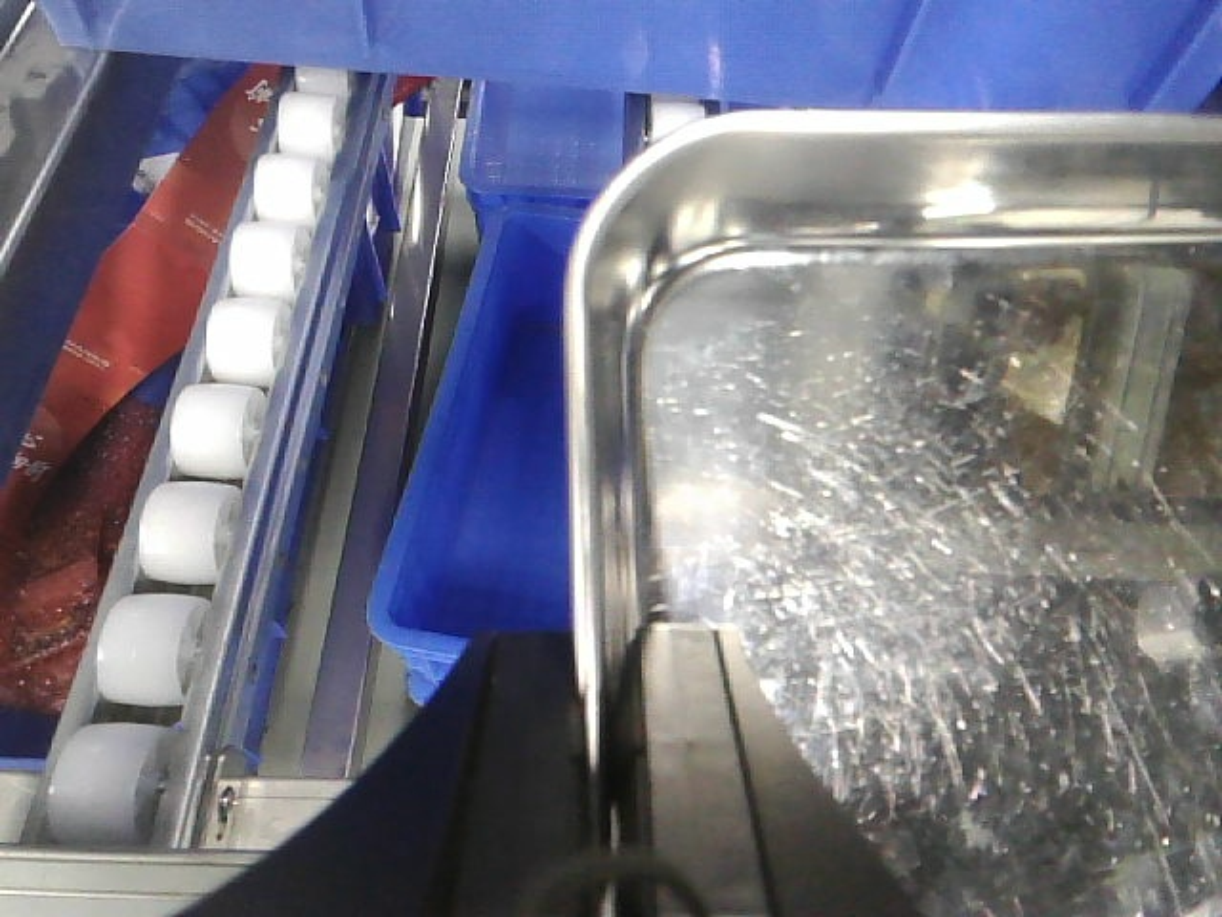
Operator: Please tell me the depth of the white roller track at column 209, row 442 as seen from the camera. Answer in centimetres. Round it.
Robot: Looks like 29 cm.
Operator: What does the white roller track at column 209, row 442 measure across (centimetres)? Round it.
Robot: 3 cm, roughly.
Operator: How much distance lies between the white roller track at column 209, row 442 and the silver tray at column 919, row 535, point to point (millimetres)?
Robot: 220 mm
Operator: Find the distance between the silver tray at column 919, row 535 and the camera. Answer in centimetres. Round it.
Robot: It's about 15 cm away.
